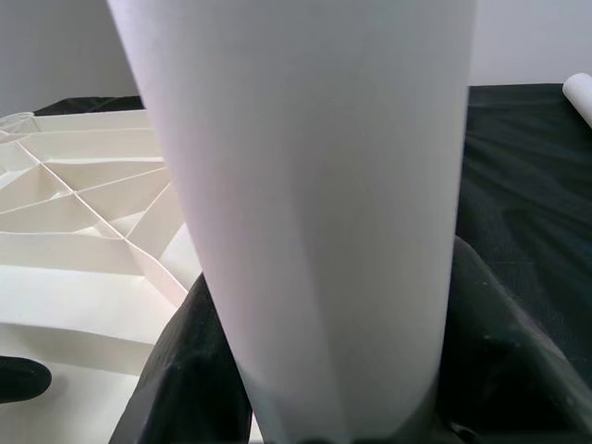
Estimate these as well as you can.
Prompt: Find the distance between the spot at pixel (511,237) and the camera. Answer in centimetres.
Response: 30.6

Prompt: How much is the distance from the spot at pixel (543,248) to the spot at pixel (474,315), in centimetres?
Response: 29.3

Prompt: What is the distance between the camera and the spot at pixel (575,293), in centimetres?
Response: 25.6

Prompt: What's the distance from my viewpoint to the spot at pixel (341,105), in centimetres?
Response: 4.9

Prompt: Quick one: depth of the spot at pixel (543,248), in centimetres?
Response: 29.4

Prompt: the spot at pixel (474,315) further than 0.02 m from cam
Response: Yes

